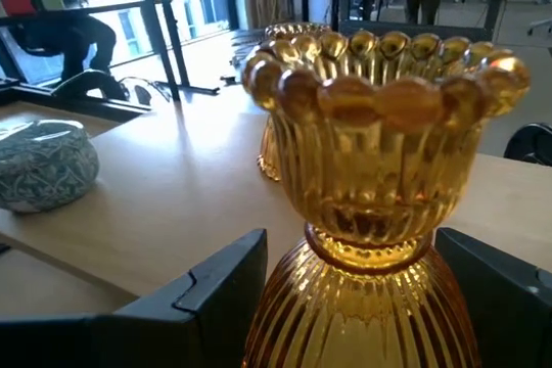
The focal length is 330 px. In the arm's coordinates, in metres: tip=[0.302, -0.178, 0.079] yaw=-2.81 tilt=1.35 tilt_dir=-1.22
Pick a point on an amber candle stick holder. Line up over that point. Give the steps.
Amber candle stick holder: at (382, 103)
Spot straight below the gripper: (361, 334)
Gap right in the picture ≈ 0.003 m
Gap up in the picture ≈ -0.029 m (measured in the arm's xy plane; from this camera angle, the point appears above the landing spot)
Picture right, in the arm's axes = (cos(yaw), sin(yaw)) = (cos(-2.81), sin(-2.81)) = (-0.946, -0.326)
Picture up, in the arm's axes = (-sin(yaw), cos(yaw)) = (0.326, -0.946)
Move = gap right · picture right + gap up · picture up = 0.003 · (-0.946, -0.326) + (-0.029) · (0.326, -0.946) = (-0.012, 0.026) m
Target = tip + move = (0.302, -0.178) + (-0.012, 0.026) = (0.290, -0.152) m
Distance to move = √((-0.012)² + 0.026²) = 0.029 m
Lined up to begin with (within 0.02 m)? 0.029 ≥ 0.02, so no
